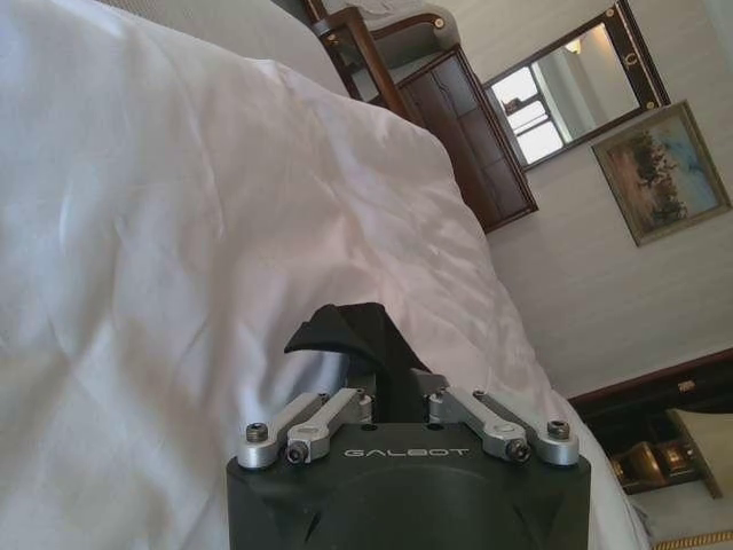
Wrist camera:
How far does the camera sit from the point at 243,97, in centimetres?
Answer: 30.1 centimetres.
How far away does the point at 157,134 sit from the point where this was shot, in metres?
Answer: 0.211 metres.
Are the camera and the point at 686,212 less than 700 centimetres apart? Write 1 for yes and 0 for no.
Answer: 1
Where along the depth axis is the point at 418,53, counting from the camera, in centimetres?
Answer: 300.8 centimetres.
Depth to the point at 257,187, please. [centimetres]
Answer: 29.3 centimetres.
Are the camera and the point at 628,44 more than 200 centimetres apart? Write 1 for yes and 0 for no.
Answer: 1
